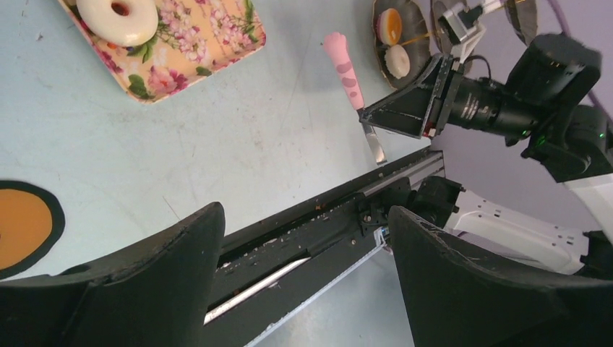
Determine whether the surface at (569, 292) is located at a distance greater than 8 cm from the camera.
Nope
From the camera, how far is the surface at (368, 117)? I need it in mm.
Approx. 397 mm
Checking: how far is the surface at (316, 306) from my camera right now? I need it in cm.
Approx. 52 cm
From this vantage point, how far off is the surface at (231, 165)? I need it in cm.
Approx. 42 cm
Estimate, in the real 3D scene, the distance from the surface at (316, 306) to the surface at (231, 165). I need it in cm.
Approx. 28 cm
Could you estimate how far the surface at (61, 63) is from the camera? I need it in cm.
Approx. 29 cm
